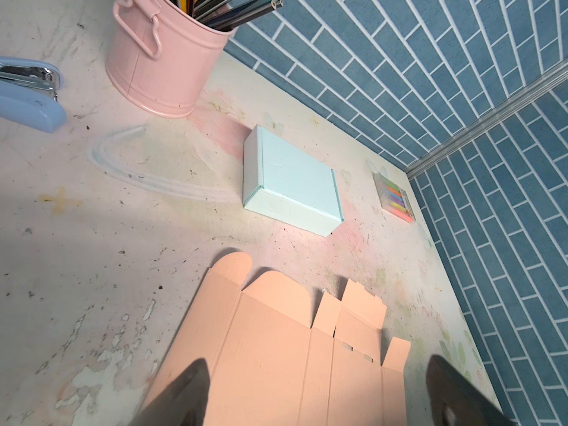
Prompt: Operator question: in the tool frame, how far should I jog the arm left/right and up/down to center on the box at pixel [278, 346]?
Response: left: 3.9 cm, down: 15.1 cm

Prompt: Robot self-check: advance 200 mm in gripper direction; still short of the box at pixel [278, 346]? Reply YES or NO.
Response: NO

